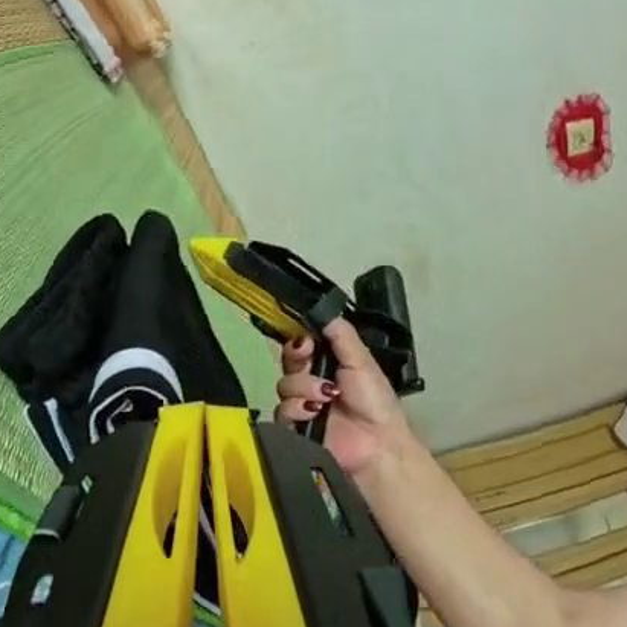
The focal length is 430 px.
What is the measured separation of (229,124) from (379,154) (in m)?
0.651

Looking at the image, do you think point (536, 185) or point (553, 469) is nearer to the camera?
point (536, 185)

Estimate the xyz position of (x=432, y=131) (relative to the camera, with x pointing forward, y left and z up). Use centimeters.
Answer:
(188.8, -54.8, 81.4)

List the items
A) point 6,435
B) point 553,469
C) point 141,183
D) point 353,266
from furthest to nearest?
1. point 553,469
2. point 353,266
3. point 141,183
4. point 6,435

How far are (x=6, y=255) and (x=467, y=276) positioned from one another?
2.315 metres

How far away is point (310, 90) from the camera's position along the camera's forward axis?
171.4 centimetres

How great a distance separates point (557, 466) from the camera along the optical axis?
306.1 cm

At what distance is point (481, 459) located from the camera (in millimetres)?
3252

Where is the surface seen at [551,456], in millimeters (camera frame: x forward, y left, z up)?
(3121, -1955, -996)

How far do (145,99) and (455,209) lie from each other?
1507mm

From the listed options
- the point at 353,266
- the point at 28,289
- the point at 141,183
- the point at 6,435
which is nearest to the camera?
the point at 6,435

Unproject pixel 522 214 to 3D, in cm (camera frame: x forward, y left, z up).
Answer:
(218.1, -109.1, 54.9)

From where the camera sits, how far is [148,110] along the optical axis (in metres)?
1.175

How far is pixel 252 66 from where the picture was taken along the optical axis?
1.613 meters

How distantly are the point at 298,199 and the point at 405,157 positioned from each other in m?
0.518

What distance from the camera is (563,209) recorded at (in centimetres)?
219.1

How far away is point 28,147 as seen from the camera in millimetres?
495

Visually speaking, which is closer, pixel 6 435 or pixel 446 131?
pixel 6 435

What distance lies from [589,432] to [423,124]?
2778 millimetres

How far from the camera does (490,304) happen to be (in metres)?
2.515

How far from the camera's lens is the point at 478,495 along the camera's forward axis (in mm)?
2998

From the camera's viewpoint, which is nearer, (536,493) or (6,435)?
(6,435)

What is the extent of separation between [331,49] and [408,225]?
2.894 ft
